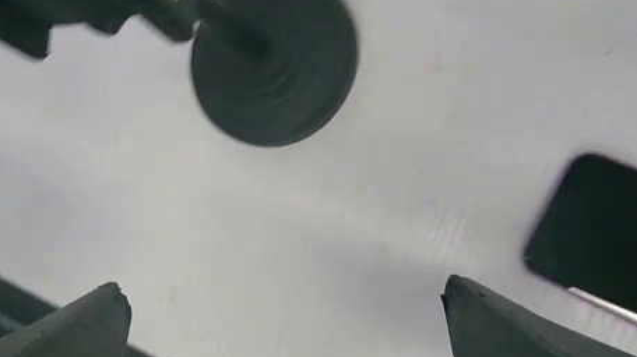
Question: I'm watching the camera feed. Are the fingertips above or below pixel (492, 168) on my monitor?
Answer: Below.

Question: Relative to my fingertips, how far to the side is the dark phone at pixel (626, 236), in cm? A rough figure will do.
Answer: Right 17 centimetres.

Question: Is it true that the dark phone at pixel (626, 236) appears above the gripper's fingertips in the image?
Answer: Yes.

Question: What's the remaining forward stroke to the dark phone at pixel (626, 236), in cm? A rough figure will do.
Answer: 8 centimetres.

